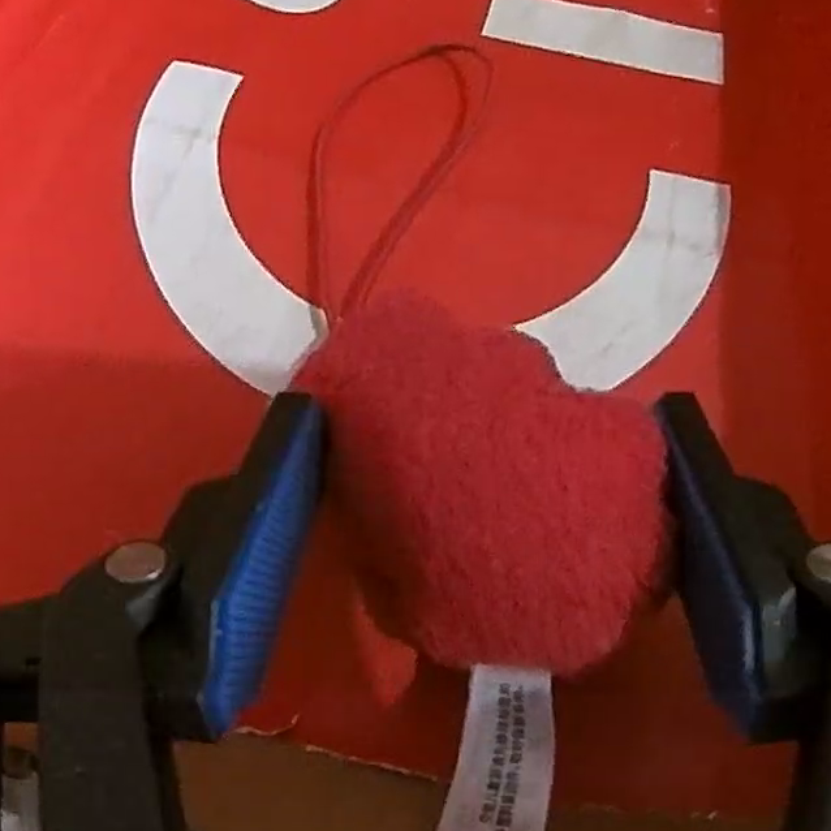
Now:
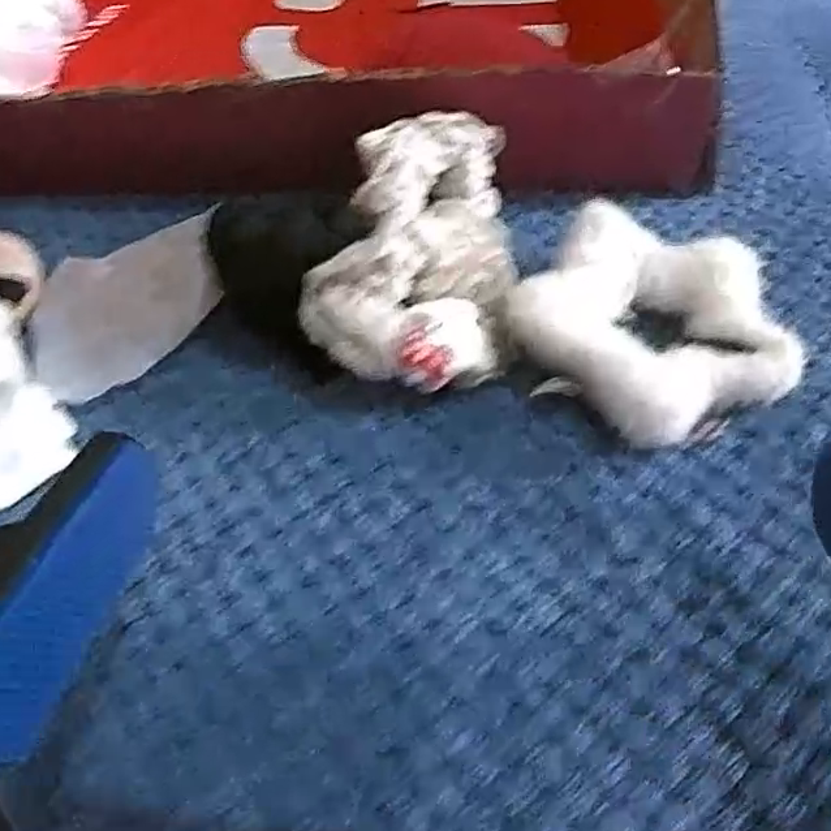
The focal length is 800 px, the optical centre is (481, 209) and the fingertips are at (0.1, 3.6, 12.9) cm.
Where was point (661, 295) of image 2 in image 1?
out of view
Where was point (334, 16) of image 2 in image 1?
[323, 35]
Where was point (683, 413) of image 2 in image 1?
out of view
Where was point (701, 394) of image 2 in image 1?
out of view
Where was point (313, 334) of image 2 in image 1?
out of view
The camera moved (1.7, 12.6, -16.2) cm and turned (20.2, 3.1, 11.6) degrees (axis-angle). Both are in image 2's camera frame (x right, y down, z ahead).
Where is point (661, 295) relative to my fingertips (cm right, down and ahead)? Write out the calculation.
In image 1: out of view, so can't triangulate
Depth ≈ 17.3 cm
Right of the camera = (x - centre x) · depth / focal length = (661 - 481) · 17.3 / 800 = 3.9 cm
Down from the camera = (y - centre y) · depth / focal length = (295 - 209) · 17.3 / 800 = 1.9 cm
From the fingertips = (right, down, depth) - fingertips = (3.9, 1.9, 17.3) - (0.1, 3.6, 12.9) = (3.8, -1.7, 4.4) cm
Is that point where the fingertips would close? no
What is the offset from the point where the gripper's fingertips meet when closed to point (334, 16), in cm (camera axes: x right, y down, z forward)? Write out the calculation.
In image 1: (323, 35)
Lens distortion: small
With the camera's turn undone = (323, 35) rotated by (-20.2, -3.1, -11.6) degrees = (275, 358)
Shift in y = 358 - 16 = 342 px
Pixels from centre = 358 - 209 = 149 px
Depth = (focal length · move down - pixels from centre · move ahead) / shift = (800 · 12.6 - 149 · (-16.2)) / 342 = (10080 - (-2413.8)) / 342 = 12493.8 / 342 = 36.5 cm
Right of the camera ≈ -7.0 cm
Down from the camera ≈ -9.1 cm
From the fingertips = (right, down, depth) - fingertips = (-7.0, -9.1, 36.5) - (0.1, 3.6, 12.9) = (-7.1, -12.7, 23.6) cm
Is that point where the fingertips would close? no
